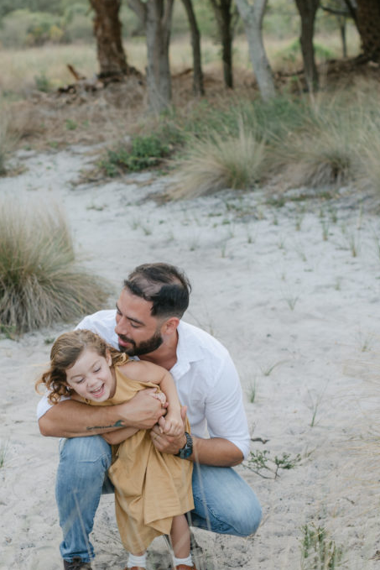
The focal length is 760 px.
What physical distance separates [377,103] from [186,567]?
6.97 meters

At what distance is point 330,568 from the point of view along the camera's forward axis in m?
2.59

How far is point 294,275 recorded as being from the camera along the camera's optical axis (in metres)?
5.87

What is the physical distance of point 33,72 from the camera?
20279 mm

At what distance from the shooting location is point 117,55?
590 inches

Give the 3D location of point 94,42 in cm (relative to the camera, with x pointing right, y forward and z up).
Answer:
(-416, 3261, 1055)

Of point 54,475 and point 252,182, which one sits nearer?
point 54,475

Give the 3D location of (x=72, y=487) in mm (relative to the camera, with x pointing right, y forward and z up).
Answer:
(-398, 2574, -684)

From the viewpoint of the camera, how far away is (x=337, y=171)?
8.09 metres

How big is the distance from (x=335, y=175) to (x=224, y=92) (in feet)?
19.1

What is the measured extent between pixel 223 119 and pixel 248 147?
4.65 ft

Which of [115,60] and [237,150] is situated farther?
[115,60]

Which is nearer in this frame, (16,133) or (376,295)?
(376,295)

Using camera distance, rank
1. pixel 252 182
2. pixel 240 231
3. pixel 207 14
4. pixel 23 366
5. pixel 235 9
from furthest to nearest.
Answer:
1. pixel 207 14
2. pixel 235 9
3. pixel 252 182
4. pixel 240 231
5. pixel 23 366

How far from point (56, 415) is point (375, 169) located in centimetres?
513

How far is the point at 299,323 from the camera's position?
498 cm

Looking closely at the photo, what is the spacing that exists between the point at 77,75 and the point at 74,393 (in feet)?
47.5

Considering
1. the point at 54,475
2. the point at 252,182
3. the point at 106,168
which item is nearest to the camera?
the point at 54,475

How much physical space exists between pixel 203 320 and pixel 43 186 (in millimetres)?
5274

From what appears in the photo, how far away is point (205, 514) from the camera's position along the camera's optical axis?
2.67 metres

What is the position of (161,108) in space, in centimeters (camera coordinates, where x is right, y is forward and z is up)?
(-47, 1230, 288)

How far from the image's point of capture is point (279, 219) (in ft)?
24.1

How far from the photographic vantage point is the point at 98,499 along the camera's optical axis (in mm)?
2653
